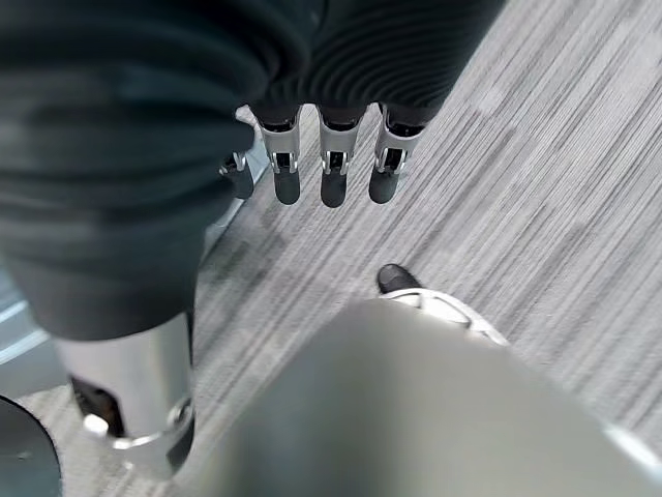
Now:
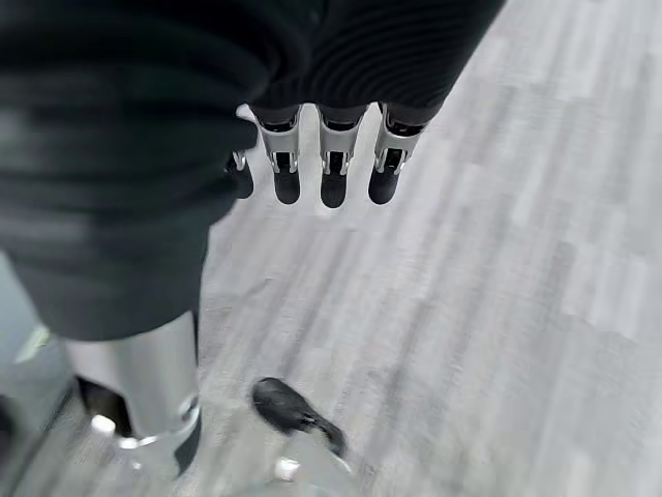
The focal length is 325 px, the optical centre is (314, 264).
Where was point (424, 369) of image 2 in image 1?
[558, 289]
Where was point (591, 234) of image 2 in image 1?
out of view
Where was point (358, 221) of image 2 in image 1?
[523, 116]
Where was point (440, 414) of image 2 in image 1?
[563, 335]
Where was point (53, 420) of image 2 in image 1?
hidden
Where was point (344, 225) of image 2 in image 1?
[505, 119]
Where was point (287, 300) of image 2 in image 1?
[421, 192]
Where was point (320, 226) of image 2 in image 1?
[475, 116]
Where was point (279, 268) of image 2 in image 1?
[419, 157]
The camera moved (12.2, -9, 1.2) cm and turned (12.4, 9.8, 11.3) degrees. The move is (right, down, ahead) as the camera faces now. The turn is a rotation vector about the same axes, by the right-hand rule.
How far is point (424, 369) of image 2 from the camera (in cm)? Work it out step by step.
Match in image 1: (558, 289)
Lens distortion: small
Without the rotation = (558, 289) rotated by (-12.4, -9.8, -11.3) degrees = (492, 315)
Parallax in x = 492 - 424 = 68 px
Pixels from centre = 492 - 314 = 178 px
Depth = (focal length * move right - pixels from centre * move ahead) / parallax = (325 * 12.2 - 178 * 1.2) / 68 = (3965 - 213.6) / 68 = 3751.4 / 68 = 55.2 cm
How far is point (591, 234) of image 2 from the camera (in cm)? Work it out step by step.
Match in image 1: out of view, so can't triangulate
Depth by eye: about 60.1 cm
